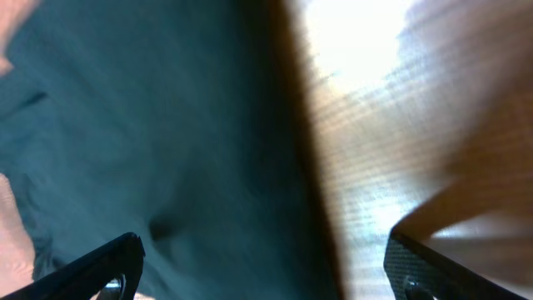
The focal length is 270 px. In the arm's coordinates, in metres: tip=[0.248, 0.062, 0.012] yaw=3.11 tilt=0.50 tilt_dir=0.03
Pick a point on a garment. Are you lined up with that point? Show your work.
Garment: pixel (187, 153)
Going straight down, the gripper lands at: (285, 217)
Error right in the image ≈ -0.049 m
Error up in the image ≈ 0.016 m
Image right, in the arm's axes = (cos(yaw), sin(yaw)) = (cos(3.11), sin(3.11)) = (-1.000, 0.032)
Image up, in the arm's axes = (-sin(yaw), cos(yaw)) = (-0.032, -1.000)
Move = error right * image right + error up * image up = -0.049 * (-1.000, 0.032) + 0.016 * (-0.032, -1.000) = (0.048, -0.018) m
Goal = tip + move = (0.248, 0.062) + (0.048, -0.018) = (0.296, 0.044) m
Distance to move = sqrt(0.048^2 + (-0.018)^2) = 0.051 m
Lined up (within 0.02 m)? 0.051 >= 0.02, so no
